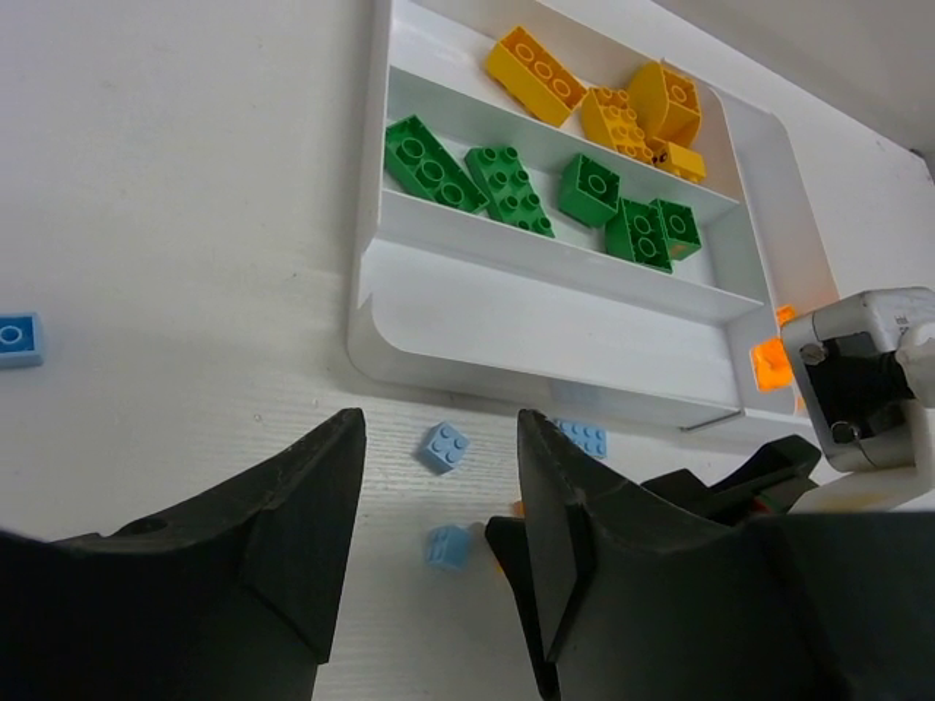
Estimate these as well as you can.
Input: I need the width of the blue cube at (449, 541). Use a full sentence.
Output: The blue cube at (449, 541) measures 1.7cm across.
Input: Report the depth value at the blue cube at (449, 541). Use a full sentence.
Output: In this image, the depth of the blue cube at (449, 541) is roughly 23.2cm.
